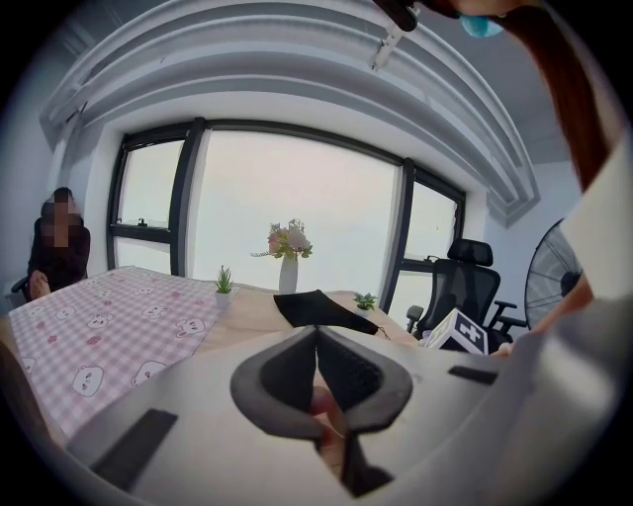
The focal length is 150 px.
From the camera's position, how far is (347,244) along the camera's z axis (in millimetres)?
1138

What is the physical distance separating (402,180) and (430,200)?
0.408 m

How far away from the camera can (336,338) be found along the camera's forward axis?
8.6 cm

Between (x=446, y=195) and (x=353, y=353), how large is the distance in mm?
1860

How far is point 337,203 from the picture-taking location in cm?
107.8

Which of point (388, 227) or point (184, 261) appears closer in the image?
point (184, 261)

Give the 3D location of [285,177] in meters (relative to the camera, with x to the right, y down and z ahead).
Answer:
(-0.218, -0.536, 0.986)

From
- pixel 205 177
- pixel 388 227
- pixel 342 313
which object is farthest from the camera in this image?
pixel 388 227

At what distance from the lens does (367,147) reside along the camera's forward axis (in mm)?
993

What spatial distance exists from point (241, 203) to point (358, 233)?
89.6 centimetres

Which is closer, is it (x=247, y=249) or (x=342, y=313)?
(x=342, y=313)

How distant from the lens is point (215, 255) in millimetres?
981

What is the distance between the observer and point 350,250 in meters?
1.149

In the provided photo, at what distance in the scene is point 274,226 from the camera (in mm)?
561

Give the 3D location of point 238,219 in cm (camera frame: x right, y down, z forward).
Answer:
(-54.6, -23.2, 97.7)

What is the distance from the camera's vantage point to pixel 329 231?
1099 millimetres

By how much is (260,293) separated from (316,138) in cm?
110.4
